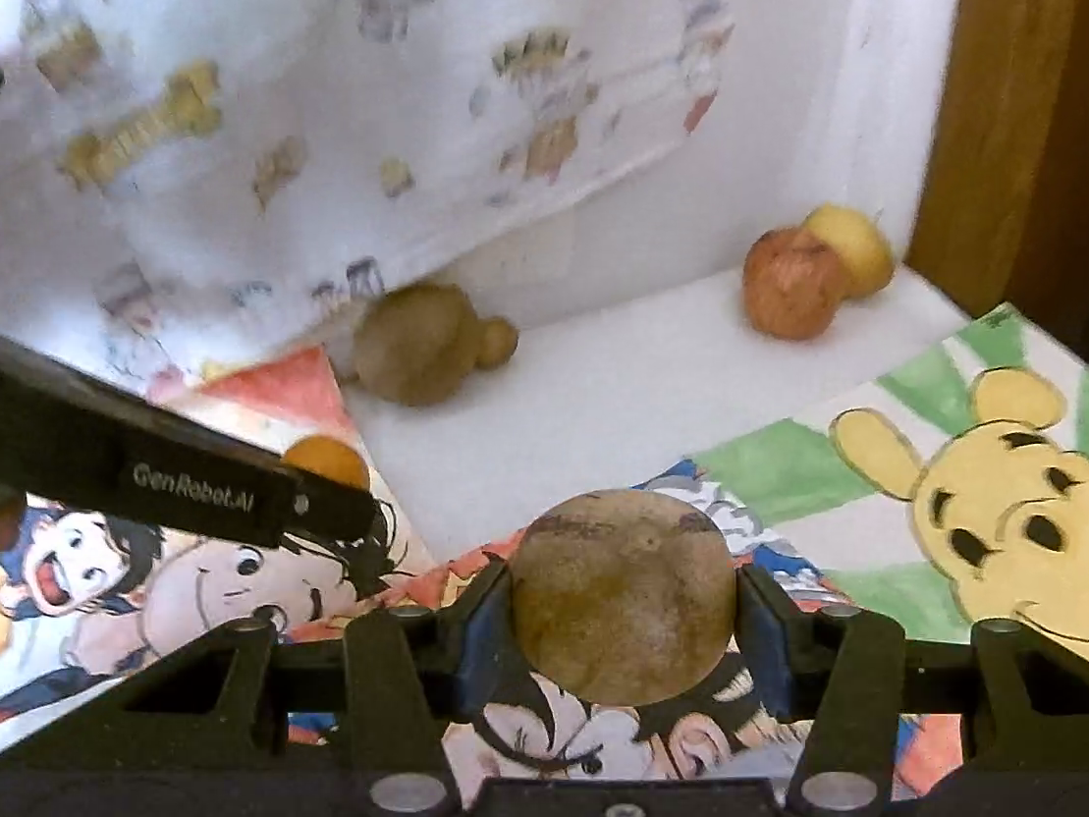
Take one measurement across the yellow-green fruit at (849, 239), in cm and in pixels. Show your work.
Real size ≈ 6.3 cm
Edge pixels: (827, 204), (880, 289)
Size in the image = √((880 - 827)² + (289 - 204)²) = 100 px
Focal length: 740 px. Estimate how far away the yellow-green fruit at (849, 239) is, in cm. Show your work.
Distance = focal length × real size / size in the image = 740 × 6.3 / 100 = 46.6 cm
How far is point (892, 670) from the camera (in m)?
0.08
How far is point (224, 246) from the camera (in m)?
0.27
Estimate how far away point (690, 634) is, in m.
0.12
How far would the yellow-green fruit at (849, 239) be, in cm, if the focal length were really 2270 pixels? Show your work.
Distance = focal length × real size / size in the image = 2270 × 6.3 / 100 = 143.0 cm
